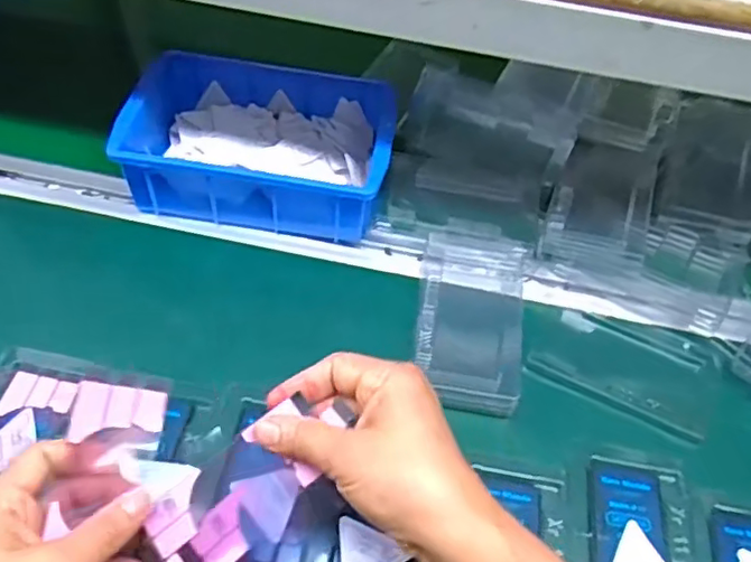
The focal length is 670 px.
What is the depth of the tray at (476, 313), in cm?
47.8
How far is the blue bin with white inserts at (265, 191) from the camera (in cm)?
54.7
